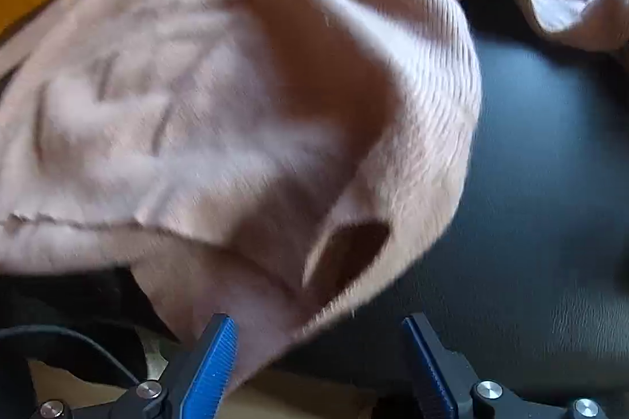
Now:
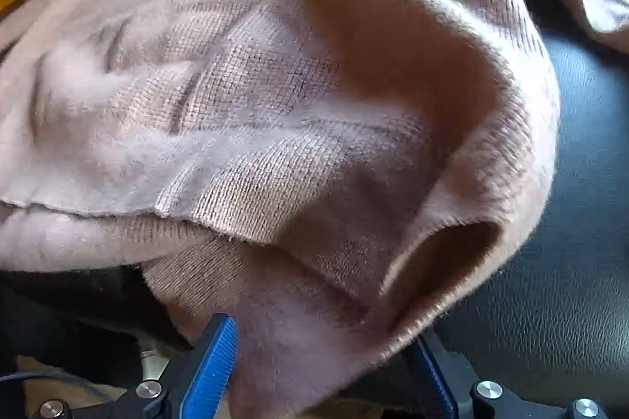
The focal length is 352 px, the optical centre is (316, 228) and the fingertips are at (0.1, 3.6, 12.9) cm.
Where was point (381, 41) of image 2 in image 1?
[320, 70]
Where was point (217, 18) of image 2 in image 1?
[191, 49]
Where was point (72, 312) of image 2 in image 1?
[76, 308]
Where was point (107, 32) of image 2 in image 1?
[99, 64]
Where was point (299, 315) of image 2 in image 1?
[249, 302]
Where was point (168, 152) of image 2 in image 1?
[148, 172]
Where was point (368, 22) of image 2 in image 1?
[311, 50]
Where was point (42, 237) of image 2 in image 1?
[50, 246]
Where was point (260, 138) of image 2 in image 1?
[218, 157]
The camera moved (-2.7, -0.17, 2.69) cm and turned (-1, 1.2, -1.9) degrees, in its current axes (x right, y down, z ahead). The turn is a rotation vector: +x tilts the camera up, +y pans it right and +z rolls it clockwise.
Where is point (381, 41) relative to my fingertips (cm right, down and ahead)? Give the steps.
Match in image 1: (320, 70)
Lens distortion: too large to triangulate
Estimated depth ≈ 13.7 cm
Right of the camera ≈ 2.8 cm
Down from the camera ≈ -8.2 cm
Offset = (right, down, depth) − fingertips = (2.8, -8.2, 13.7) − (0.1, 3.6, 12.9) = (2.7, -11.8, 0.8) cm
If I closed now, would that point be between the fingertips? no
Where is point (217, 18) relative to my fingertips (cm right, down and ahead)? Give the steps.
Match in image 1: (191, 49)
Lens distortion: too large to triangulate
Estimated depth ≈ 18.0 cm
Right of the camera ≈ -6.0 cm
Down from the camera ≈ -12.8 cm
Offset = (right, down, depth) − fingertips = (-6.0, -12.8, 18.0) − (0.1, 3.6, 12.9) = (-6.1, -16.4, 5.1) cm
If I closed now, would that point be between the fingertips? no
